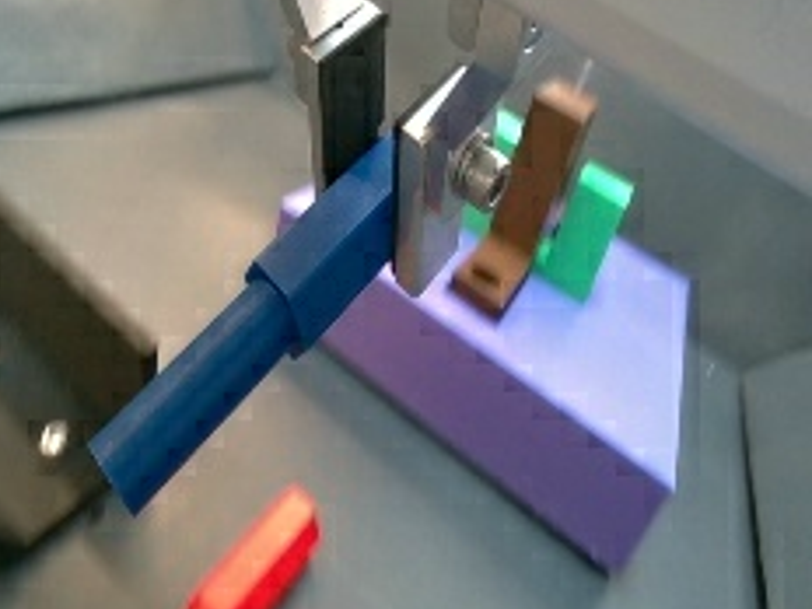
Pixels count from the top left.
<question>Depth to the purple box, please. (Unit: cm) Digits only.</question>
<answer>26.5</answer>
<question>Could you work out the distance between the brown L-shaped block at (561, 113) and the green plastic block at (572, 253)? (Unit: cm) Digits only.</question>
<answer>6.6</answer>
